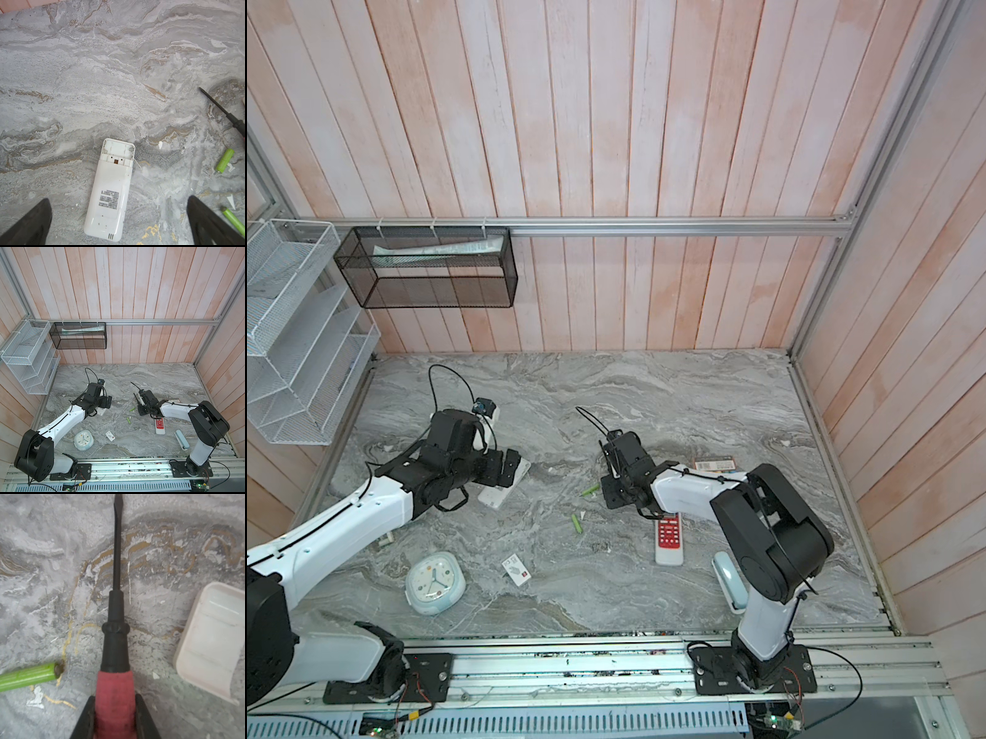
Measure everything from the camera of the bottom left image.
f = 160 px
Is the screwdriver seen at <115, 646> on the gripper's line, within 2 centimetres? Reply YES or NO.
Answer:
NO
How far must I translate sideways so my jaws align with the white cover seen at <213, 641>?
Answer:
6.1 centimetres right
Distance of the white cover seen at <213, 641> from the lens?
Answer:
9.3 centimetres
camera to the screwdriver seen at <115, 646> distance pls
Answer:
8.2 centimetres
